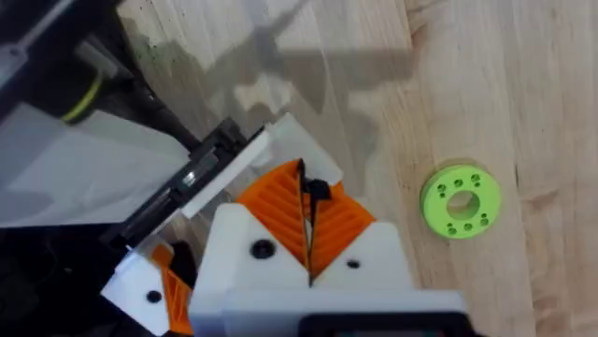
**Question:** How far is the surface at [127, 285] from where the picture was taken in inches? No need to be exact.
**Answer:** 9

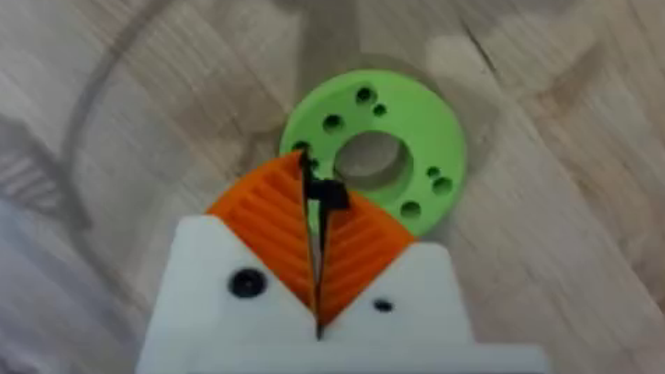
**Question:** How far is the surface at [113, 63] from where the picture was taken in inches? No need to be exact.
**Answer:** 9

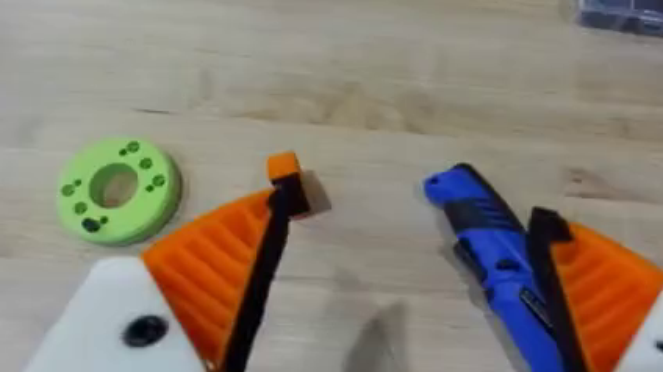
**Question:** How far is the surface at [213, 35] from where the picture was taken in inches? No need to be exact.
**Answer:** 21

